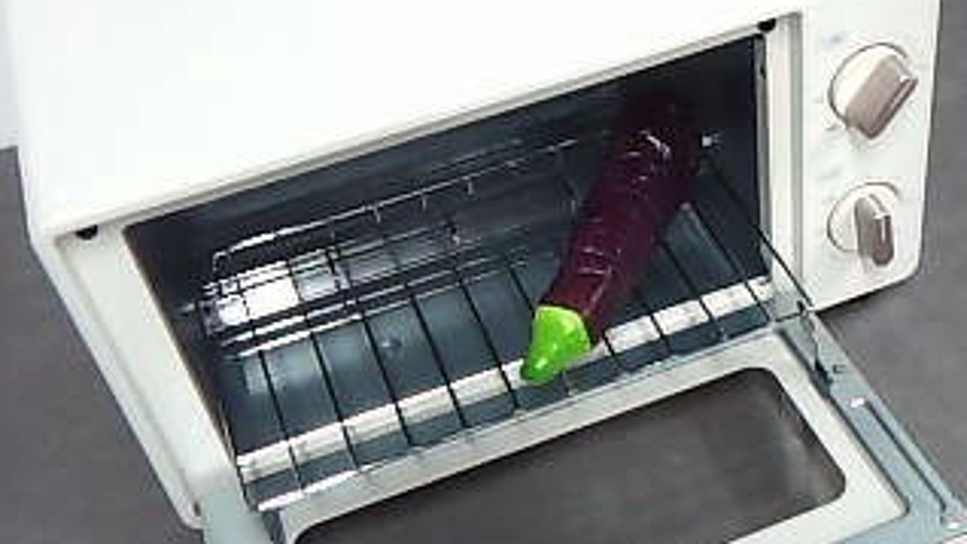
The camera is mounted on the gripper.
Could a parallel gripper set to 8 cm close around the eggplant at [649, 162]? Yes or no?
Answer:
yes
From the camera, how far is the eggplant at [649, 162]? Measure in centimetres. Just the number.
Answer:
63.0
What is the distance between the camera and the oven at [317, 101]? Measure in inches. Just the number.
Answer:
20.3
